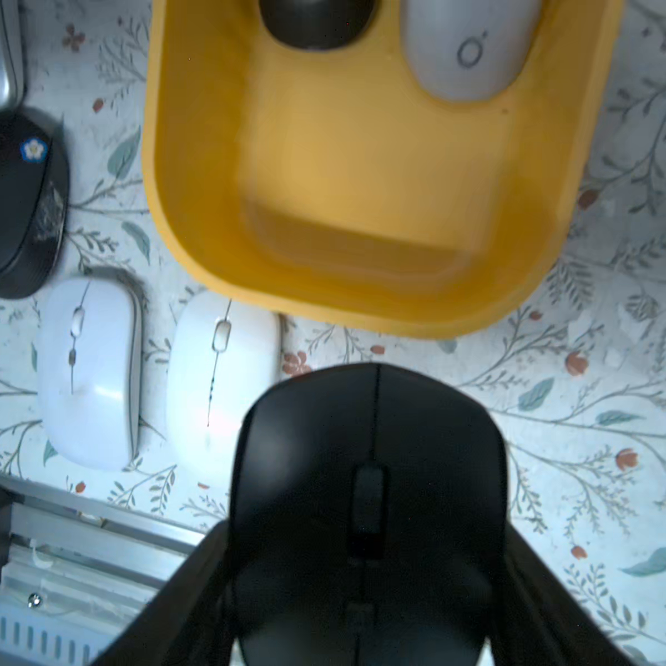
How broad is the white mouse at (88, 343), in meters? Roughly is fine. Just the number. 0.06
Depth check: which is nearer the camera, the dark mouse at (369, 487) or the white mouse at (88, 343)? dark mouse
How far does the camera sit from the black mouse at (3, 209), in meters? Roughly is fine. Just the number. 0.20
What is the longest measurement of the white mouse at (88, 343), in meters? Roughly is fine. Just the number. 0.11
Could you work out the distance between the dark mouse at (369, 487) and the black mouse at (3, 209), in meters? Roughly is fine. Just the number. 0.25
